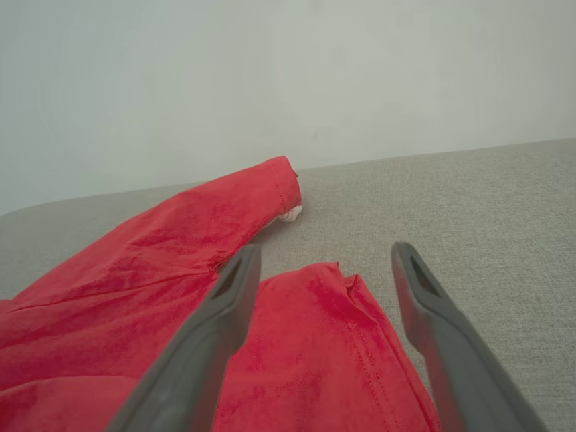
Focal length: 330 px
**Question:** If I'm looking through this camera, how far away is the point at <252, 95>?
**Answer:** 59.8 cm

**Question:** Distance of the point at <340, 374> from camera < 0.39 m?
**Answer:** yes

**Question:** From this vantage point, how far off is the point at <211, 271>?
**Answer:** 24.6 cm

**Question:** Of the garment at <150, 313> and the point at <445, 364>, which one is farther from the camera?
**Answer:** the garment at <150, 313>

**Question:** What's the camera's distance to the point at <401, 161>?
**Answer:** 40.3 cm

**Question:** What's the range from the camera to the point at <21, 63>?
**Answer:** 68.2 cm

